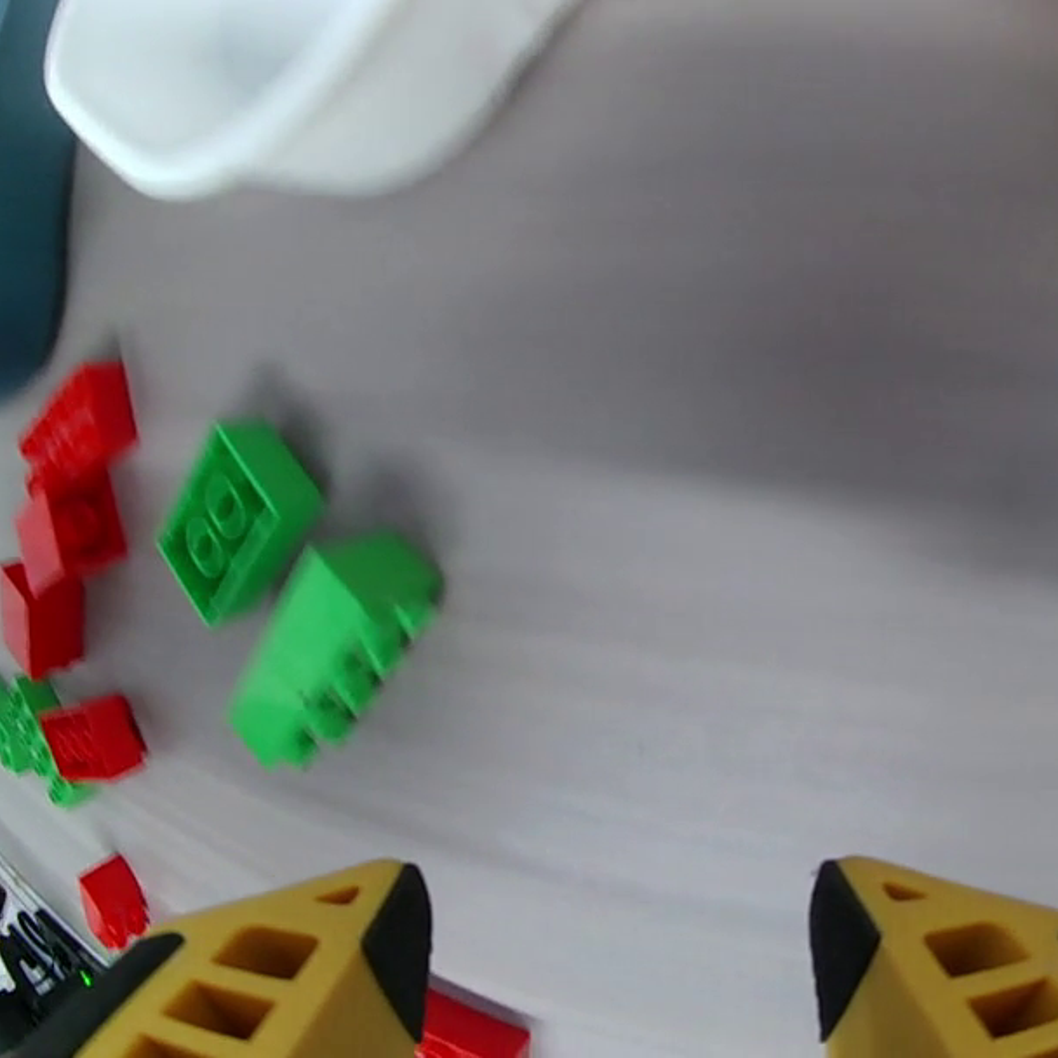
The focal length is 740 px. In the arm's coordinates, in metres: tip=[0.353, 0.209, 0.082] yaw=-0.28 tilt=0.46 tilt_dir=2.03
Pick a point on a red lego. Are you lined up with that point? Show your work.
Red lego: at (93, 736)
Going straight down, the gripper lands at: (747, 718)
Offset right in the picture ≈ -0.238 m
Offset up in the picture ≈ -0.044 m
Picture right, in the arm's axes = (cos(yaw), sin(yaw)) = (cos(-0.28), sin(-0.28)) = (0.961, -0.276)
Picture up, in the arm's axes = (-sin(yaw), cos(yaw)) = (0.276, 0.961)
Move = offset right · picture right + offset up · picture up = -0.238 · (0.961, -0.276) + (-0.044) · (0.276, 0.961) = (-0.241, 0.023) m
Goal = tip + move = (0.353, 0.209) + (-0.241, 0.023) = (0.112, 0.232) m
Length of the move = √((-0.241)² + 0.023²) = 0.242 m
Lined up (within 0.02 m)? 0.242 ≥ 0.02, so no
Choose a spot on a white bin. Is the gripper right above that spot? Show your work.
White bin: at (199, 96)
Going straight down, the gripper lands at: (747, 718)
Offset right in the picture ≈ -0.143 m
Offset up in the picture ≈ 0.166 m
Picture right, in the arm's axes = (cos(yaw), sin(yaw)) = (cos(-0.28), sin(-0.28)) = (0.961, -0.276)
Picture up, in the arm's axes = (-sin(yaw), cos(yaw)) = (0.276, 0.961)
Move = offset right · picture right + offset up · picture up = -0.143 · (0.961, -0.276) + 0.166 · (0.276, 0.961) = (-0.092, 0.199) m
Goal = tip + move = (0.353, 0.209) + (-0.092, 0.199) = (0.261, 0.408) m
Length of the move = √((-0.092)² + 0.199²) = 0.219 m
Lined up (within 0.02 m)? 0.219 ≥ 0.02, so no
